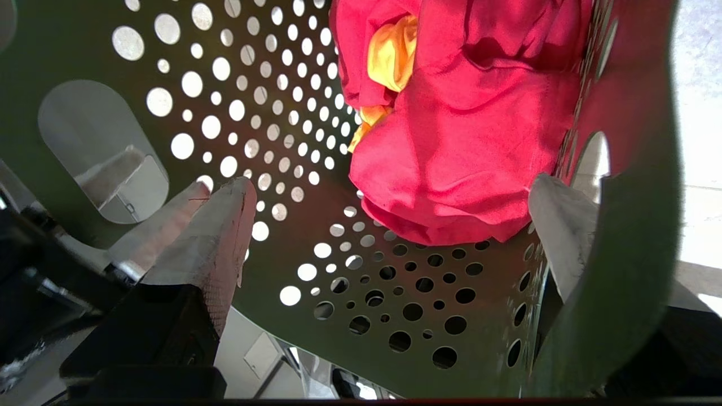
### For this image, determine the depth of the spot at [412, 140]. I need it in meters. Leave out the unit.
0.295

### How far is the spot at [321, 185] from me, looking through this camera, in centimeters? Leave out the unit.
44.1

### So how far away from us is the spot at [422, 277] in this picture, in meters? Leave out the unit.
0.365

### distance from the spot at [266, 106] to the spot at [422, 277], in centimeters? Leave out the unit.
23.0

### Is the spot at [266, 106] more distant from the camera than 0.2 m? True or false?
true

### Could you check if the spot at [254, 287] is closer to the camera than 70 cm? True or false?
true

